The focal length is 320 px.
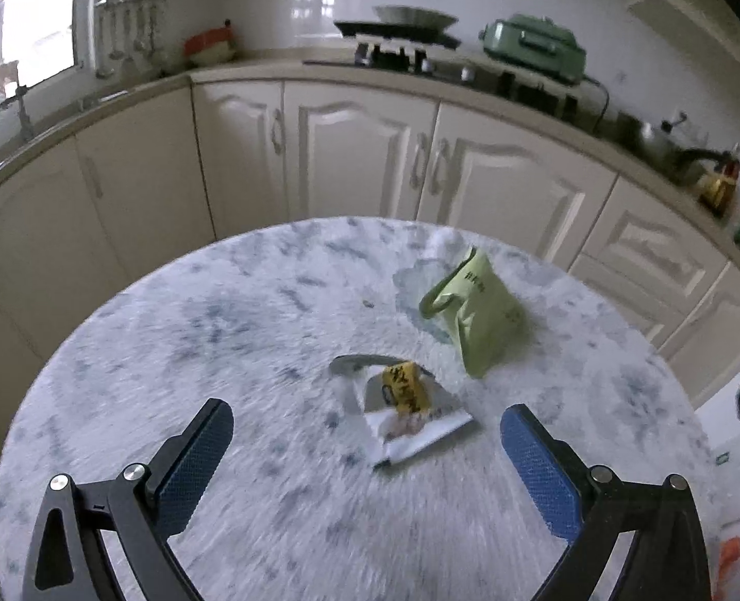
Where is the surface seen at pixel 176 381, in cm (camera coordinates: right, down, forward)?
(-11.0, 4.5, 16.0)

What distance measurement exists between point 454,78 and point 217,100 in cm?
66.2

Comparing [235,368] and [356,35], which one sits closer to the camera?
[235,368]

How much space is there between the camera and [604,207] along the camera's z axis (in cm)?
55.2

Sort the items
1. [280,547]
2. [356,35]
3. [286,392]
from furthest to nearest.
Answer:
1. [356,35]
2. [286,392]
3. [280,547]

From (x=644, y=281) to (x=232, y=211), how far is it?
4.128 feet

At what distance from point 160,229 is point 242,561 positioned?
107.3 centimetres

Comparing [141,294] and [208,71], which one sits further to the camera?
[208,71]

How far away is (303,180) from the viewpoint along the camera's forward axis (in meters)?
0.855

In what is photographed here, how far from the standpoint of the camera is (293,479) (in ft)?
0.437

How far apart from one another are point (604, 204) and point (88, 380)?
0.829 metres

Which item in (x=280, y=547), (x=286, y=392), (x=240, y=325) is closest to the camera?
(x=280, y=547)

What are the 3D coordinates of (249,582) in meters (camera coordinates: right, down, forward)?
(-0.052, 0.119, 0.094)

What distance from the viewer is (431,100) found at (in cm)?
58.2

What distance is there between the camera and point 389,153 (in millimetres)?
707

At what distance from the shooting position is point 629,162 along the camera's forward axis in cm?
46.4

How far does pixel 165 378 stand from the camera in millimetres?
160

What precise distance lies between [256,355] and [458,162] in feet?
2.070

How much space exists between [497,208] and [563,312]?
20.33 inches

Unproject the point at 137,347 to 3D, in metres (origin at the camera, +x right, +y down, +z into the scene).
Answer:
(-0.149, 0.028, 0.172)

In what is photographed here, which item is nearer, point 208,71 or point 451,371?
point 451,371

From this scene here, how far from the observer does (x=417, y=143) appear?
662 mm

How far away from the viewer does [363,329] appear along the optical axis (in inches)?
7.89
